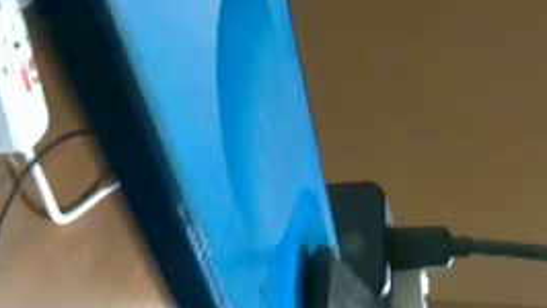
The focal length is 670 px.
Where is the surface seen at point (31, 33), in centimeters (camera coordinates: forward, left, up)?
(53.8, 19.2, 9.5)

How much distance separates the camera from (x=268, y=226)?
0.353 ft

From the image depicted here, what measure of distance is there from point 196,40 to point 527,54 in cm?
74.9

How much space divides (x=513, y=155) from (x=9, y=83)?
1.932 ft

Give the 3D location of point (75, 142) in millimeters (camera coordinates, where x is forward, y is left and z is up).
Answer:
(611, 182, 10)

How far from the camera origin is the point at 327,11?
0.795 metres

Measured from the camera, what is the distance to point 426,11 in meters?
0.770

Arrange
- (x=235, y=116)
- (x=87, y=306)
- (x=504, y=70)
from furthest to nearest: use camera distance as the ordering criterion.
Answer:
(x=504, y=70) → (x=87, y=306) → (x=235, y=116)

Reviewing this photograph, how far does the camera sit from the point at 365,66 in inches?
31.97

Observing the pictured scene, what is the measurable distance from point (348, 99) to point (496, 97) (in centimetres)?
17.2

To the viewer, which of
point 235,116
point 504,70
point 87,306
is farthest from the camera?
point 504,70

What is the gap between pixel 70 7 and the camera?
59 mm

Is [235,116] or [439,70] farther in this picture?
[439,70]

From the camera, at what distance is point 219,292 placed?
0.081 meters

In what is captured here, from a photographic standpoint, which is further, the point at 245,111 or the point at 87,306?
the point at 87,306

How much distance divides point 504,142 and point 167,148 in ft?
2.607

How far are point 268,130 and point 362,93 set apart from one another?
725 mm

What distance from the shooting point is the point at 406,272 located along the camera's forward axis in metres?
0.231

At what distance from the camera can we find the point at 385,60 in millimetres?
803

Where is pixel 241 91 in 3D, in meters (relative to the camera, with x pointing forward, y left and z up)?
(0.097, 0.005, 0.009)

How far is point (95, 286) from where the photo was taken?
63.6 cm
